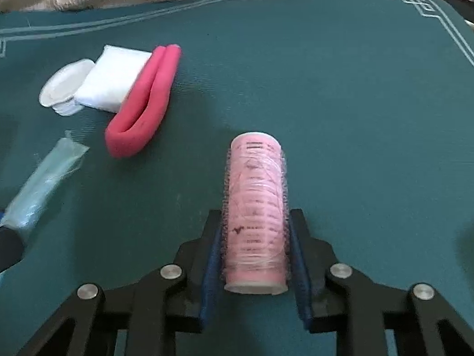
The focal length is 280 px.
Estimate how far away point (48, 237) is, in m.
0.142
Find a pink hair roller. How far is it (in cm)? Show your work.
Location: (255, 201)
Edge pixels: (223, 213), (287, 213)
Apparent size = 287 - 223 = 64 px
Actual size ≈ 2.5 cm
Depth = focal length × actual size / apparent size = 280 × 2.5 / 64 = 10.9 cm
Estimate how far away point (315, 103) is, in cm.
19.0
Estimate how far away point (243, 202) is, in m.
0.105
